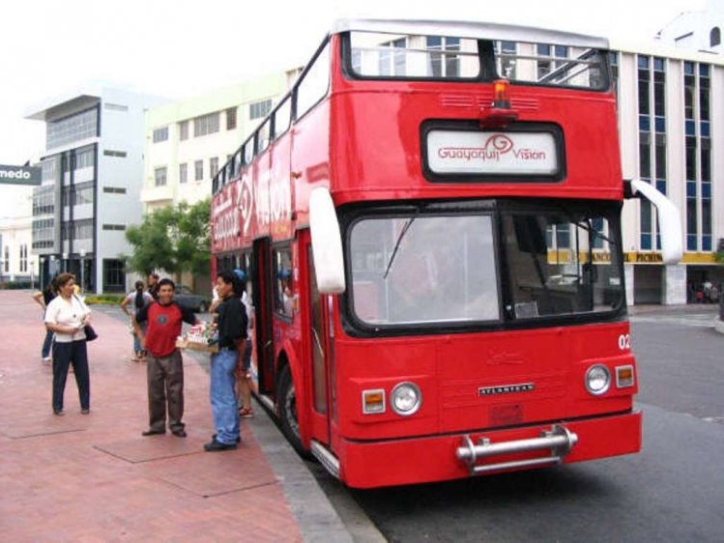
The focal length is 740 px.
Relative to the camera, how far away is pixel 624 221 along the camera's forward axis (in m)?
43.9

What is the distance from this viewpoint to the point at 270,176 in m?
7.83

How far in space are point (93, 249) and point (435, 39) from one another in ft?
227

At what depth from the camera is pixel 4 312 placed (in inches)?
1385

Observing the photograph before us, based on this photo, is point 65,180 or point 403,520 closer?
point 403,520

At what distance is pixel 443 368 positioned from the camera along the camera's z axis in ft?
16.9

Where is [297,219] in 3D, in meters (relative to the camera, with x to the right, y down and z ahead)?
(-0.56, -0.45, 6.39)

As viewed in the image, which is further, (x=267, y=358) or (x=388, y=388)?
(x=267, y=358)

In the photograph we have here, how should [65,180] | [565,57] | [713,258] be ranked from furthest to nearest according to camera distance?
[65,180]
[713,258]
[565,57]

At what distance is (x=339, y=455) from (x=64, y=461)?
2890mm

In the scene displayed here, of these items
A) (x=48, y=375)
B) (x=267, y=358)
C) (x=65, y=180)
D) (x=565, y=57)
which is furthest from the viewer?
(x=65, y=180)

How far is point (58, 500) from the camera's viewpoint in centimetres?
550

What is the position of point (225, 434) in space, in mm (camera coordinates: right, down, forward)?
(-1313, 1569, 7093)

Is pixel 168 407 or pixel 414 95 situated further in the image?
pixel 168 407

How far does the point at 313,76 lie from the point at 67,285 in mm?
4647

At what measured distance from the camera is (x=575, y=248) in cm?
563

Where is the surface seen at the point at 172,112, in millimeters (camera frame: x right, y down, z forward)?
(-15434, -12952, 59990)

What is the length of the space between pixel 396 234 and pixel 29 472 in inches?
150

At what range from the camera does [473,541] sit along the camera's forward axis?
4.90 metres

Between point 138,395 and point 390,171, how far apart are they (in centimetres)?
660

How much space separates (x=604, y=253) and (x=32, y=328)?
73.6ft

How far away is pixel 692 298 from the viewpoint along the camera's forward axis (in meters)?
46.4

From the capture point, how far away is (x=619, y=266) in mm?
5724
